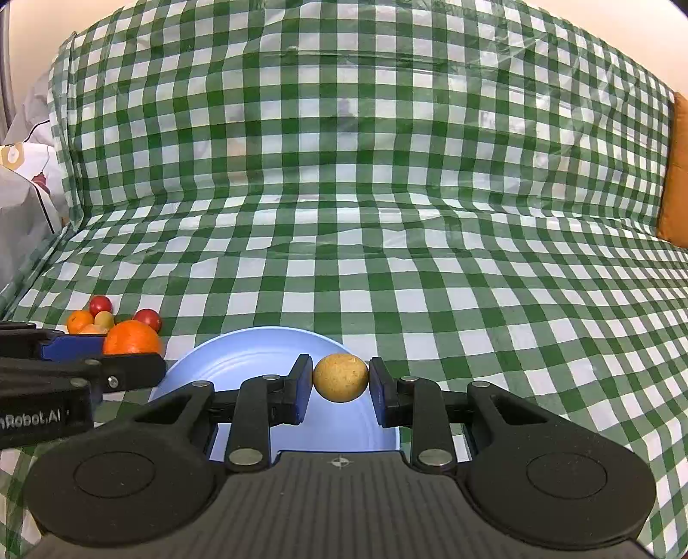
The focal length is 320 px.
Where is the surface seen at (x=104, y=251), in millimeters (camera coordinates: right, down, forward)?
(-368, -58, 402)

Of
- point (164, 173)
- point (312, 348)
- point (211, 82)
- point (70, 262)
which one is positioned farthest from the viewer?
point (164, 173)

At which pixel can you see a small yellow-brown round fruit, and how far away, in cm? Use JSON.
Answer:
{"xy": [341, 376], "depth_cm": 12.5}

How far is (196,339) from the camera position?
0.307m

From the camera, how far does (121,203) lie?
0.498 m

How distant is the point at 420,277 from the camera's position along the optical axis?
1.237 feet

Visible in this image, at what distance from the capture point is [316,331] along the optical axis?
31.7 cm

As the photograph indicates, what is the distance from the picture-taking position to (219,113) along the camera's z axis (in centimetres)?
44.7

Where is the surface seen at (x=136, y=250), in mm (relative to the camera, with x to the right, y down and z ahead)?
(-307, -57, 414)

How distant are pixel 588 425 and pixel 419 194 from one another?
0.437 metres

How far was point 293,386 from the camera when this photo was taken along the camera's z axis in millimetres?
102

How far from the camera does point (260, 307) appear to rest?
337 millimetres

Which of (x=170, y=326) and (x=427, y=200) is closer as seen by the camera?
(x=170, y=326)

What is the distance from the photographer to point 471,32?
1.277 feet

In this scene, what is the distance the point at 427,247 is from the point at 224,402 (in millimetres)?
382

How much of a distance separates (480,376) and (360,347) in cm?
12.1

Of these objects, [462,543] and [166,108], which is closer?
[462,543]

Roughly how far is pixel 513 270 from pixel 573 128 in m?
0.374

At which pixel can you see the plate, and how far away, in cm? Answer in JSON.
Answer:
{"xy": [241, 361], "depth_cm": 27.7}
